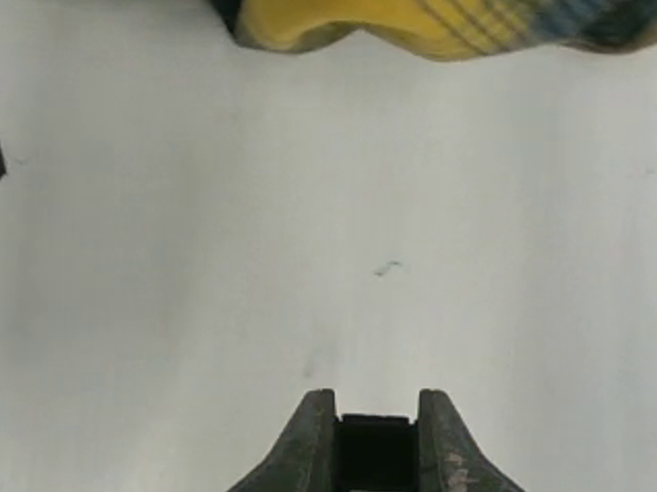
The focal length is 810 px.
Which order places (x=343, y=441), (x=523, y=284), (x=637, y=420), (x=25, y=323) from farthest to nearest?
(x=637, y=420) > (x=523, y=284) > (x=25, y=323) > (x=343, y=441)

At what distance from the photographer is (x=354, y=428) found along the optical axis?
0.416 ft

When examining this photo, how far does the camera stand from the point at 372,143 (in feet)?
0.763

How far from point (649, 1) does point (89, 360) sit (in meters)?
0.213

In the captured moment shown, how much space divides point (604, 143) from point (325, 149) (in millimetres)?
114

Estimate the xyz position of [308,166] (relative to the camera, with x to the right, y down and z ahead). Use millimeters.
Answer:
(-5, -21, 222)

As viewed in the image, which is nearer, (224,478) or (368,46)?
(224,478)

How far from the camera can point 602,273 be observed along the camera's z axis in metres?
0.280

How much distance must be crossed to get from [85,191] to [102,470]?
2.57 inches

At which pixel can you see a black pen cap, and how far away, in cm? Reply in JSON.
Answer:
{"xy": [377, 455], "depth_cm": 12.6}

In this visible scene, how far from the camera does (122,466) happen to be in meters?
0.192

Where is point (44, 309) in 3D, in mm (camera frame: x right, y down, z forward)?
(-64, 14, 186)

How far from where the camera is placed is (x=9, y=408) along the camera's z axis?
0.593 feet

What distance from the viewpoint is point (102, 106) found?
194mm

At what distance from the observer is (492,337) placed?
253mm

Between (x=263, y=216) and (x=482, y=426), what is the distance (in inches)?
3.88

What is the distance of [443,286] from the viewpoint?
0.800ft

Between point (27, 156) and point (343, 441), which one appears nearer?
point (343, 441)
